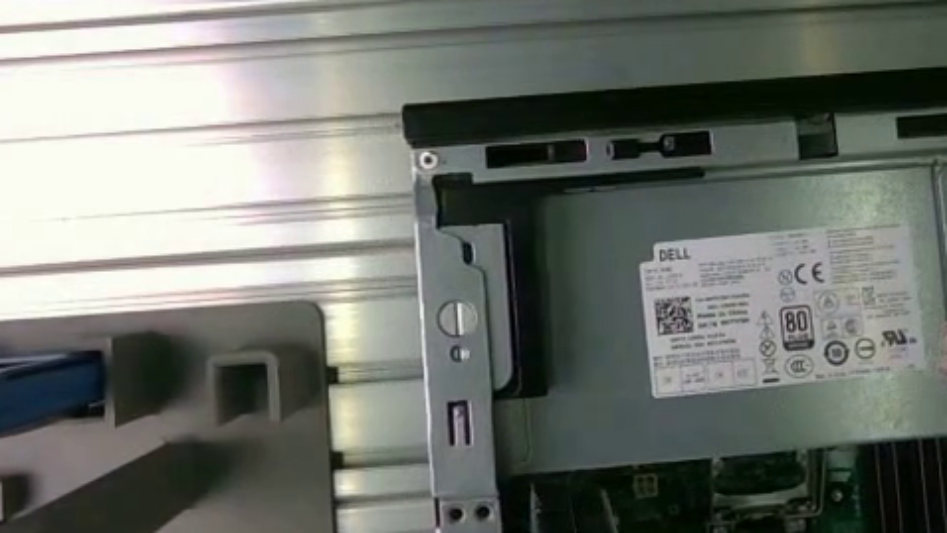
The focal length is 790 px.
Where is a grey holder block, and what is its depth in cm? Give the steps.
Pixel: (266, 385)
Edges: (209, 391), (310, 381)
Size in the image = √((310 − 209)² + (391 − 381)²) = 101 px
Physical size ≈ 4.5 cm
Depth = focal length × physical size ÷ size in the image = 790 × 4.5 ÷ 101 = 35.2 cm
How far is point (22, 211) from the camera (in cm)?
37.3
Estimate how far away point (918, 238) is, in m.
0.219
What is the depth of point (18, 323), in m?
0.365
